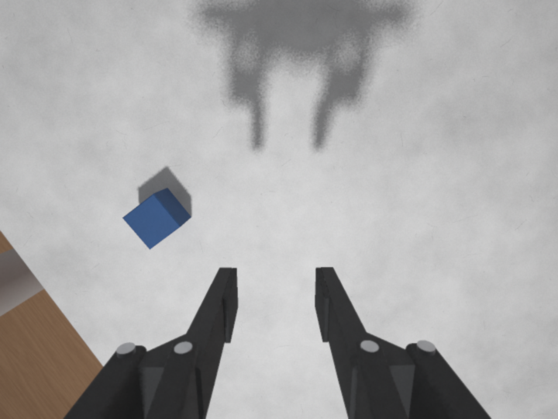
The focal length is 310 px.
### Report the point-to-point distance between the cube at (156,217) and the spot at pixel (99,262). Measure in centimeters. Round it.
About 8cm, straight-line.

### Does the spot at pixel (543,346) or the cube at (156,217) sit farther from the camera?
Farther: the spot at pixel (543,346)

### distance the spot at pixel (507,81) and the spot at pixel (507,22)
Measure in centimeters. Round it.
About 4cm, straight-line.

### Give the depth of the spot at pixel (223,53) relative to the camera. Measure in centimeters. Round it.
22cm from the camera.

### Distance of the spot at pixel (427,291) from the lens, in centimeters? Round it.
26cm from the camera.

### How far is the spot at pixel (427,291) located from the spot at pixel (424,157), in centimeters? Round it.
Approximately 11cm.

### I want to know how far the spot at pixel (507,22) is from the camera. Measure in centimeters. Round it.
Looks like 22cm.

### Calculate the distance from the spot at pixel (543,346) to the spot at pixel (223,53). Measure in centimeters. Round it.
approx 36cm

